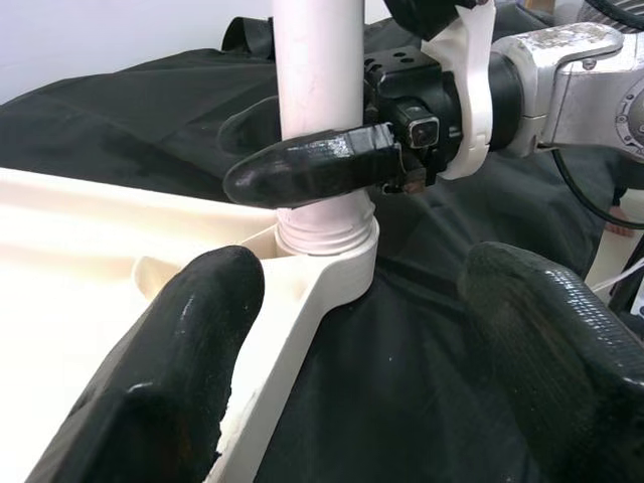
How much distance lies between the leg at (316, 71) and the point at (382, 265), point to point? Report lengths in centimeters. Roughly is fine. around 12 cm
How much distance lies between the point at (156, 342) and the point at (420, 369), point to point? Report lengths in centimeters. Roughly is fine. around 15 cm
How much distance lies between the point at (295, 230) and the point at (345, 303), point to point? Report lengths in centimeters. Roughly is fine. around 5 cm
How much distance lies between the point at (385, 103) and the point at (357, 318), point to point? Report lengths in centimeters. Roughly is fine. around 10 cm
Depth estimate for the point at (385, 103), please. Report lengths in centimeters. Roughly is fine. around 17 cm
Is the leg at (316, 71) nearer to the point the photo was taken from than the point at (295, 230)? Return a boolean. true
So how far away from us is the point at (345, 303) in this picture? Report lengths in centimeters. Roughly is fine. around 22 cm
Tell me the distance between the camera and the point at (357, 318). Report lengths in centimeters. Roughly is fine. around 21 cm
